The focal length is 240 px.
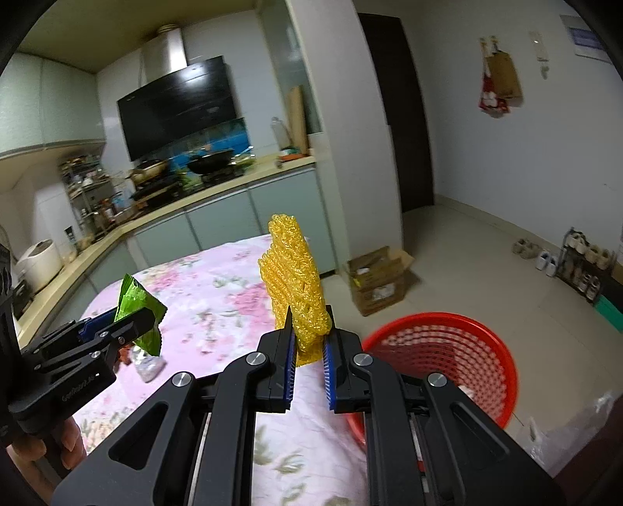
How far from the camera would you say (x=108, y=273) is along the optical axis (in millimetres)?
867

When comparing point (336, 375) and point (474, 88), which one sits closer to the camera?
point (336, 375)

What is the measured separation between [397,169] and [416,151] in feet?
0.939

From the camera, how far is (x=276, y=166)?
46.57 inches

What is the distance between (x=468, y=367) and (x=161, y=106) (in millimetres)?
1930

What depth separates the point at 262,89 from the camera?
4.626 feet

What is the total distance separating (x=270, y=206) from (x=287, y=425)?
117.0 centimetres

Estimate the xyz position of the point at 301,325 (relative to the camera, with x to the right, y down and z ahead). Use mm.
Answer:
(-3, 29, 96)

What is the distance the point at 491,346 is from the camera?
0.714ft

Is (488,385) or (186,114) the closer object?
(488,385)

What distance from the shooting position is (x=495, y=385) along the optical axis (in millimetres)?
192

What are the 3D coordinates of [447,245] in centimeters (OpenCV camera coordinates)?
(99.9, -7.4, 154.0)

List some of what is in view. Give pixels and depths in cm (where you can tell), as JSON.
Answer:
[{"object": "small clear packet", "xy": [148, 364]}, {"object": "green wrapper", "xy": [134, 296], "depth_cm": 15.1}, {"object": "yellow foam fruit net", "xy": [296, 284]}, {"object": "rack", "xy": [584, 265]}, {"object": "open cardboard box", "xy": [380, 278], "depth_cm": 112.0}, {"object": "red mesh basket", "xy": [448, 350]}]

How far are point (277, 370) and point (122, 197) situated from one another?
6.296 feet

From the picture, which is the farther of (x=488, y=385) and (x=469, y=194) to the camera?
(x=469, y=194)

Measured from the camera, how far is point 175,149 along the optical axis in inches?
55.92

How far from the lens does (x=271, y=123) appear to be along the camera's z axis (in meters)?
1.541

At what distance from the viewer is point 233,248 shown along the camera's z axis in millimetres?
585
